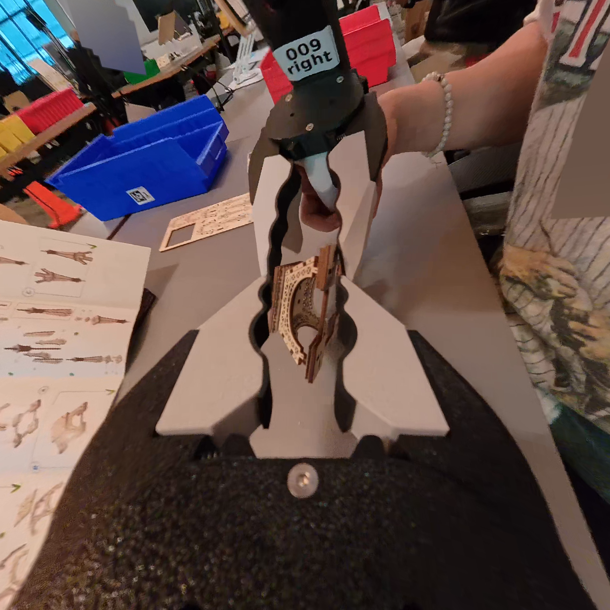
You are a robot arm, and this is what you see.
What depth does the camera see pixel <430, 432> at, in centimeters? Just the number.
6.3
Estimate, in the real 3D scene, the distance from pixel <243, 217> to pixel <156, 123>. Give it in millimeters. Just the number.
397
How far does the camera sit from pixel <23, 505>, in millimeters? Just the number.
215
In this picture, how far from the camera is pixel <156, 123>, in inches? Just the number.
22.5
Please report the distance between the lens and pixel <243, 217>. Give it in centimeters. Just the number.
39.9
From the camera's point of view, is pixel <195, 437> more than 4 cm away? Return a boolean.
True
